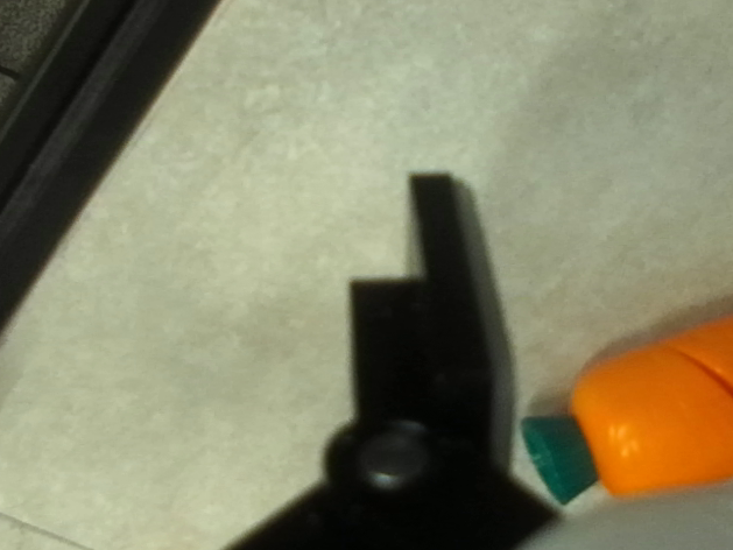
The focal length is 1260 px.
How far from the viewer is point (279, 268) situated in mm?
267

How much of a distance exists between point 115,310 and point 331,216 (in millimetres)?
49

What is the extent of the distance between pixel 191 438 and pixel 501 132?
96 mm

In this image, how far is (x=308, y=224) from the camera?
26.3 cm

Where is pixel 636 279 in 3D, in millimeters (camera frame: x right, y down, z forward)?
(62, 1, 288)

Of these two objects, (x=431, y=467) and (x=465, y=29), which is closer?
(x=431, y=467)

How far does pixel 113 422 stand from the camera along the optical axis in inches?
10.86

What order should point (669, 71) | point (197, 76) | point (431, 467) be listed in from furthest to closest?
1. point (669, 71)
2. point (197, 76)
3. point (431, 467)

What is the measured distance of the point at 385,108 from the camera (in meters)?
0.26

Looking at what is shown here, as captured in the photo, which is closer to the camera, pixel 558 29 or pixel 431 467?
pixel 431 467

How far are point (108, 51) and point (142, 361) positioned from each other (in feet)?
0.23

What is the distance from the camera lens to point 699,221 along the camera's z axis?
0.28m

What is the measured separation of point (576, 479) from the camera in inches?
11.23

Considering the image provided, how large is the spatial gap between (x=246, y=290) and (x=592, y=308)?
8.1 centimetres

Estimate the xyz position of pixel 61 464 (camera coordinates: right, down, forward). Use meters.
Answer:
(-0.067, 0.041, 0.277)

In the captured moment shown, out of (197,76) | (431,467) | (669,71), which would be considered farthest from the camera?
(669,71)

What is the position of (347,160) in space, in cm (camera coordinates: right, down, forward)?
(-0.4, -2.4, 25.8)

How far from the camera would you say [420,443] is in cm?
10.9

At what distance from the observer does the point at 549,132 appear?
26.5cm

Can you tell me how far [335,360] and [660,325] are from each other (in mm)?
78

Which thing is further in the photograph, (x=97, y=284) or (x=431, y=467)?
(x=97, y=284)

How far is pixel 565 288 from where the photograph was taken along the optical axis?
0.28 meters
